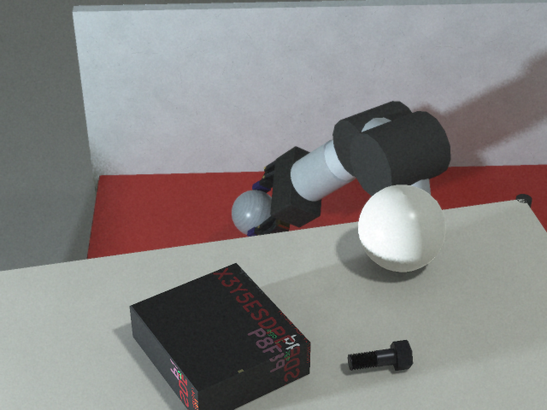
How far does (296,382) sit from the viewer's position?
2.059 feet

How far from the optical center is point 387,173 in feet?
3.712

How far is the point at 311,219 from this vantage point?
1.446 m

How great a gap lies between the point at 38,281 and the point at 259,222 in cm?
82.7

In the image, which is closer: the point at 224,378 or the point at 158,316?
the point at 224,378

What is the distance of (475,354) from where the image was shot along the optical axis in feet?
2.117

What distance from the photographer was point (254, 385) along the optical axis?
23.95 inches

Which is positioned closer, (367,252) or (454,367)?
(454,367)

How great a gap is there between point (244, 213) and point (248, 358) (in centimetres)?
91.2

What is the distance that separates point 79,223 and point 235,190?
123.9 cm

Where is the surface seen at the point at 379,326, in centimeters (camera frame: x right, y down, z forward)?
(6.6, 7.6, 66.5)

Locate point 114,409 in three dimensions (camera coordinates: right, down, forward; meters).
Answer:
(-0.090, 0.117, 0.611)

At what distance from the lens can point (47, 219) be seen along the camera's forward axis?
2961 millimetres

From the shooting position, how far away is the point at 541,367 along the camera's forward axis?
637 mm

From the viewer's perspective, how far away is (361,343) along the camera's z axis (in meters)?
0.653

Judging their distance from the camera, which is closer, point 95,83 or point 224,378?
point 224,378

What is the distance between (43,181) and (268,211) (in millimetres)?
1718

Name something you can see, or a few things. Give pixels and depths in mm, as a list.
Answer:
- bolt (384,357): 628 mm
